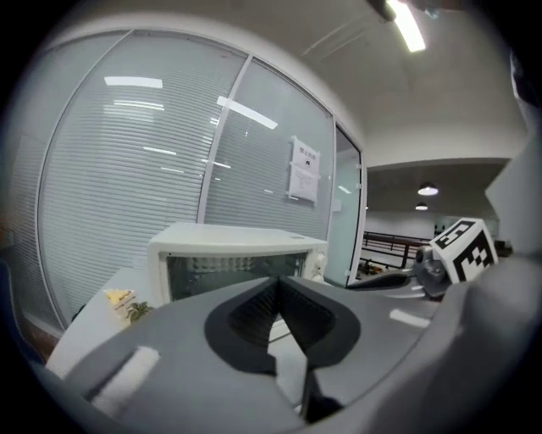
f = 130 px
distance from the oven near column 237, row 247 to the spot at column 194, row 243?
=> 0.070 m
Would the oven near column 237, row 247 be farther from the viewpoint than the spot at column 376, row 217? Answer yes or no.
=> No
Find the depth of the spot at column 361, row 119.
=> 1.741 m.
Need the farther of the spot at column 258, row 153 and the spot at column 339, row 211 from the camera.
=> The spot at column 339, row 211, it's more distant.
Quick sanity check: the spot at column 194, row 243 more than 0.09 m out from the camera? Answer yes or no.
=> Yes
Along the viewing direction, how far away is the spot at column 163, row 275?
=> Looks like 0.150 m.
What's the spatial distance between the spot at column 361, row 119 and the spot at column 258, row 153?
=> ~2.424 m
